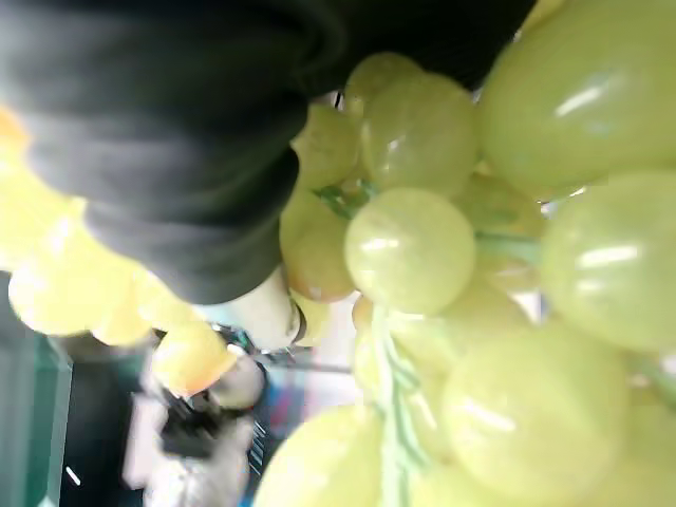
Could you estimate how far the surface at (507, 250) is from the camera? Reply in plain English. -> It's roughly 7 centimeters from the lens.
Nearer to camera: the surface at (43, 30), or the surface at (285, 481)? Reply in plain English. -> The surface at (43, 30) is in front.
Is the surface at (322, 455) more distant from the camera than 14 centimeters? -> no
Measure how far the surface at (203, 303) and the surface at (507, 250) are from each other. Reply in plain English. -> Best guess: 7 centimeters.
Range to the surface at (203, 303)? Reply in plain English. -> That's 8 centimeters.
How far does the camera sit from the surface at (351, 94)? Reply in plain English. -> Depth: 8 centimeters.
The surface at (285, 481) to the surface at (351, 94), how far? Reply in plain English. -> ~9 centimeters
